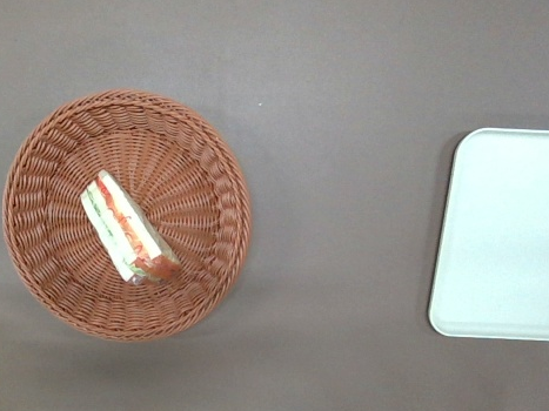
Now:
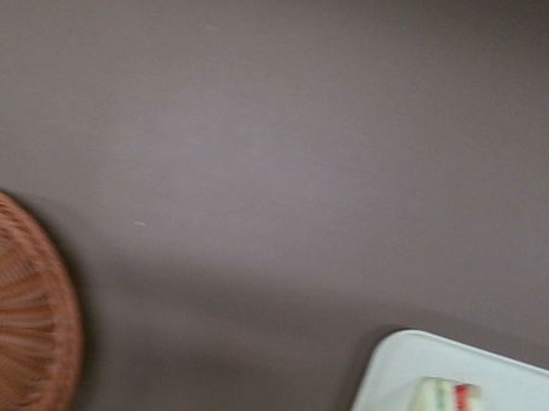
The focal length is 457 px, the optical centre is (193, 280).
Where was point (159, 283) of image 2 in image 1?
[283, 146]
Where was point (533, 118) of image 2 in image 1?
out of view
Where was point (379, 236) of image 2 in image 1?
[440, 66]
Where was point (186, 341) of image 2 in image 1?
[312, 186]
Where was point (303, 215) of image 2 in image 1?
[381, 64]
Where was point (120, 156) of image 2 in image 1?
[234, 54]
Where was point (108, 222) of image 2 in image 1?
[235, 109]
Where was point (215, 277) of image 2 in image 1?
[325, 130]
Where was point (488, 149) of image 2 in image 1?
out of view
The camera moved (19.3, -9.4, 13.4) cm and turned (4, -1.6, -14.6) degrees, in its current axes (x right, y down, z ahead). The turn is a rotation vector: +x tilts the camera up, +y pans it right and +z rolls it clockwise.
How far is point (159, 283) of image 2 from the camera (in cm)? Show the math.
Same point in image 1: (283, 146)
Lens distortion: small
With the camera's turn undone = (283, 146) rotated by (-4, 1.6, 14.6) degrees = (321, 207)
Disparity in x = 321 - 159 = 162 px
Pixels from centre = 321 - 193 = 128 px
Depth = (focal length * move right - pixels from centre * move ahead) / disparity = (457 * 19.3 - 128 * 13.4) / 162 = (8820.1 - 1715.2) / 162 = 7104.9 / 162 = 43.9 cm
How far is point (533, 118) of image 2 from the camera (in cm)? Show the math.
Same point in image 1: out of view, so can't triangulate
Depth by eye ~ 38.3 cm
